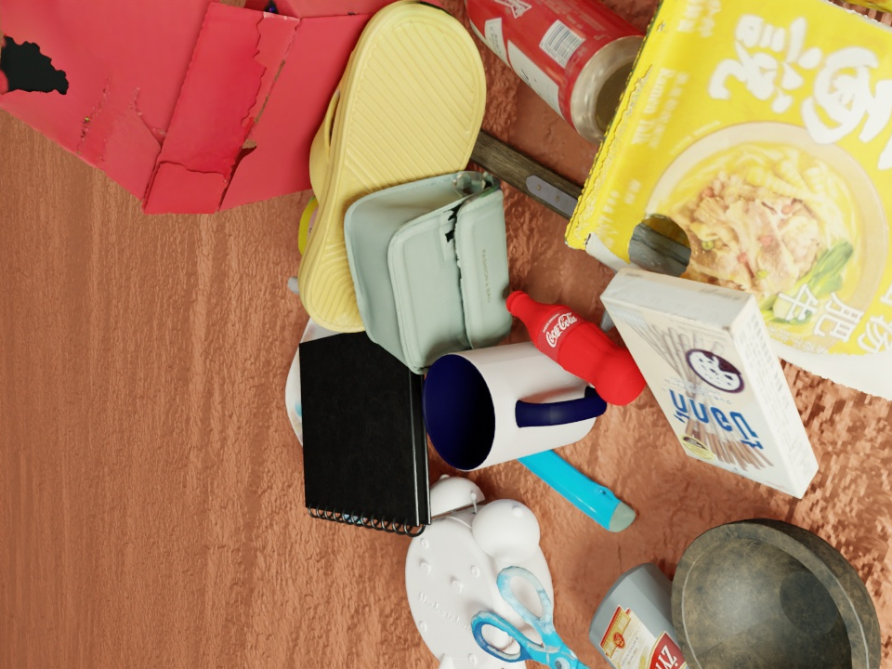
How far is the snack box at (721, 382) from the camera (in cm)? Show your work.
Endpoints: (666, 275), (787, 494)
True size: about 13.5 cm
Size in pixels = sqrt((787 - 666)^2 + (494 - 275)^2) = 250 px
Focal length: about 850 px
Distance from the camera = focal length * true size / size in pixels = 850 * 13.5 / 250 = 45.9 cm
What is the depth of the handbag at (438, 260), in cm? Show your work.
Endpoints: (419, 179), (419, 374)
True size: about 13.8 cm
Size in pixels = 374 - 179 = 195 px
Distance from the camera = focal length * true size / size in pixels = 850 * 13.8 / 195 = 60.2 cm
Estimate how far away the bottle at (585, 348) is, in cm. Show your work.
Endpoints: (510, 293), (641, 393)
True size: about 10.9 cm
Size in pixels = sqrt((641 - 510)^2 + (393 - 293)^2) = 165 px
Distance from the camera = focal length * true size / size in pixels = 850 * 10.9 / 165 = 56.2 cm
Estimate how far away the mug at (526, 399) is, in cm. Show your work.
Endpoints: (429, 440), (606, 403)
True size: about 12.3 cm
Size in pixels = sqrt((606 - 429)^2 + (440 - 403)^2) = 181 px
Distance from the camera = focal length * true size / size in pixels = 850 * 12.3 / 181 = 57.8 cm
